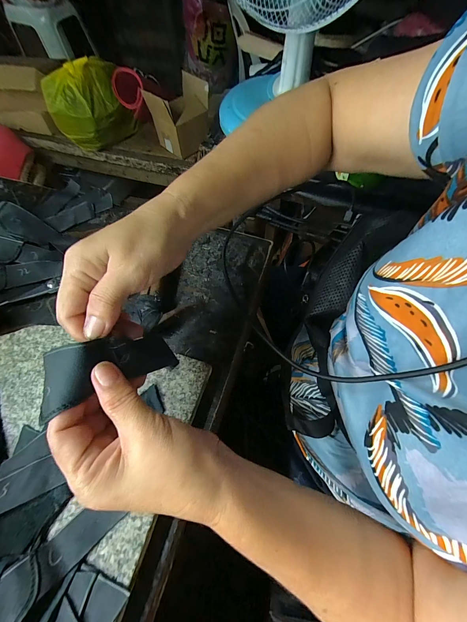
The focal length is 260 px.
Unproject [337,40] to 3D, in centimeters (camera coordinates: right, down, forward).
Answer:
(31.7, -82.8, 80.3)

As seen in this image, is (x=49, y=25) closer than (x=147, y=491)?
No

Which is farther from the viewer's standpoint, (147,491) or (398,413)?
(398,413)

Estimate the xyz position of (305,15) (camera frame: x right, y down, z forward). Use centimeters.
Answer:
(11.2, -45.8, 40.7)

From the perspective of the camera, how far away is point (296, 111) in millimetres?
240

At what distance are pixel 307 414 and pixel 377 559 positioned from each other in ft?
0.536

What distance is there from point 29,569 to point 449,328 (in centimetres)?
37.0

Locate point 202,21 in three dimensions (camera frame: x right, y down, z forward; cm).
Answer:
(-17.7, -164.9, 149.7)

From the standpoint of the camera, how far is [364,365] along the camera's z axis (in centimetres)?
25.4

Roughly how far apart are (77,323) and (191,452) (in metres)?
0.112

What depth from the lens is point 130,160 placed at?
0.964m

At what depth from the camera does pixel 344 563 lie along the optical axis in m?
0.191

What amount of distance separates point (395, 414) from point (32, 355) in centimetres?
37.2

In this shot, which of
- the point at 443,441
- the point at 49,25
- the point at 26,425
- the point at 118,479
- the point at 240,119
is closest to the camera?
the point at 118,479

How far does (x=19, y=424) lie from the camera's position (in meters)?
0.269

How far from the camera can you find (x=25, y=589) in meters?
0.198

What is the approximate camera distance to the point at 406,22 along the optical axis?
0.497 meters

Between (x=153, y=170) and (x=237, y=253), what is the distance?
78.0 cm

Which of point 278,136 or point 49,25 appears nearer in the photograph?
point 278,136

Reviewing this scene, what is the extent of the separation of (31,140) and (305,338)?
1.315 metres

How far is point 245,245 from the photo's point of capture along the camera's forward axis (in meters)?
0.379

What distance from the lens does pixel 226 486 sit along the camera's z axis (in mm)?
163

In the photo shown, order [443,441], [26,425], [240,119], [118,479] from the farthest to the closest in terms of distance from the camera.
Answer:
[240,119], [26,425], [443,441], [118,479]
